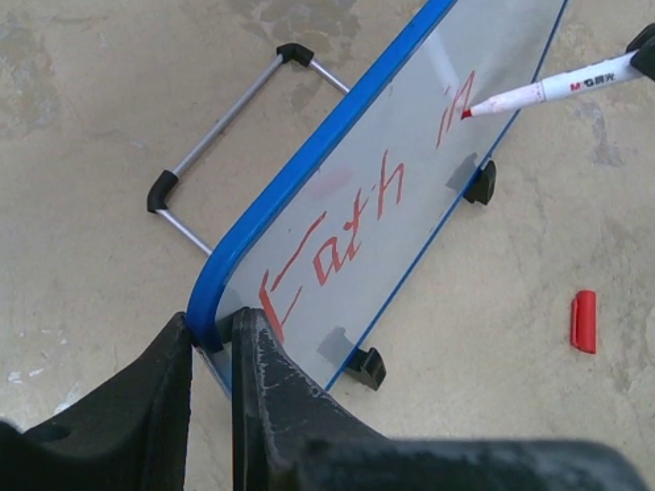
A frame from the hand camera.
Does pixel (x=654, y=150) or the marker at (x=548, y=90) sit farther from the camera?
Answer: Pixel (x=654, y=150)
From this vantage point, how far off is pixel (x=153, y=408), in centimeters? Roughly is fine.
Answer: 8cm
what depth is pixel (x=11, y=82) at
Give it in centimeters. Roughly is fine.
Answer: 31cm
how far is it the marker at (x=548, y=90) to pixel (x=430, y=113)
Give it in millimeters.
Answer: 60mm
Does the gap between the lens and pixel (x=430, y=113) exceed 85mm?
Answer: Yep
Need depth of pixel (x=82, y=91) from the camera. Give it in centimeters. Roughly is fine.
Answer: 32cm
